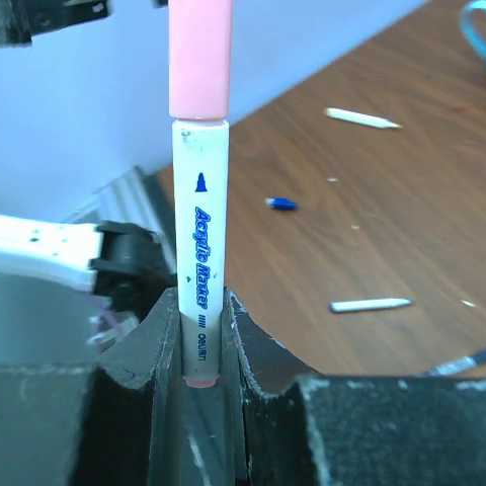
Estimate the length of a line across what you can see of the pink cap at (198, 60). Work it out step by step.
Actual size ~ 1.2 cm
Edge pixels: (169, 60), (230, 60)
Apparent size = 230 - 169 = 61 px
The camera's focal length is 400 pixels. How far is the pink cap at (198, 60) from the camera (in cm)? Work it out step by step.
Depth = focal length * actual size / apparent size = 400 * 1.2 / 61 = 7.9 cm
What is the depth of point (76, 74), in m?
0.588
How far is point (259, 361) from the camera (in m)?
0.081
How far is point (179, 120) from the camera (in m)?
0.087
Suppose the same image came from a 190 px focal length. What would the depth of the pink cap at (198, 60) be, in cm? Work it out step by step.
Depth = focal length * actual size / apparent size = 190 * 1.2 / 61 = 3.7 cm
